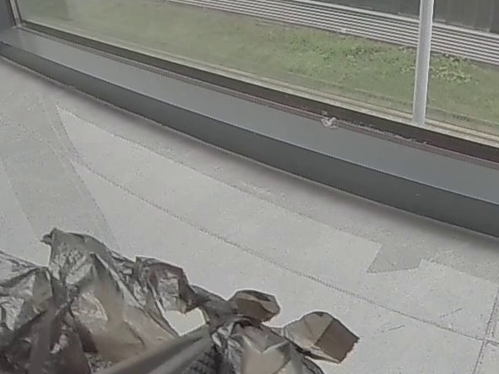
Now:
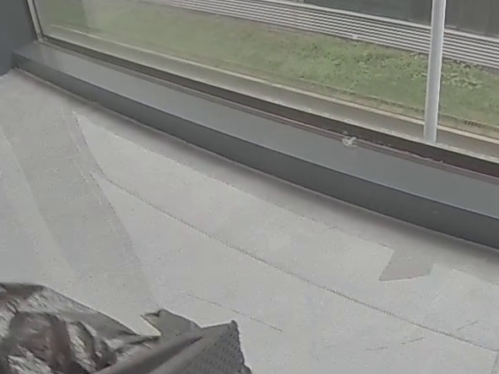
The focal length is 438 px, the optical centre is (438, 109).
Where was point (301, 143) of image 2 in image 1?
[285, 137]
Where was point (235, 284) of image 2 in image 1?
[207, 269]
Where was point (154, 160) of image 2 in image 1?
[137, 153]
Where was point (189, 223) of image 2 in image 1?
[170, 215]
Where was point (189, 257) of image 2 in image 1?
[169, 249]
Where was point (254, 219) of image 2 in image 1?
[236, 212]
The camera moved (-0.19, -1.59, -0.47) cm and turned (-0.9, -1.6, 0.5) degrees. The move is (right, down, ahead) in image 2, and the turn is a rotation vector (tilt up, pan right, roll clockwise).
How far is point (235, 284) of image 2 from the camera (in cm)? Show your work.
Match in image 1: (207, 269)
Lens distortion: too large to triangulate
Depth by eye ≈ 41.3 cm
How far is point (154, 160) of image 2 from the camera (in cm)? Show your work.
Match in image 1: (137, 153)
Lens distortion: too large to triangulate
Depth by eye ≈ 56.5 cm
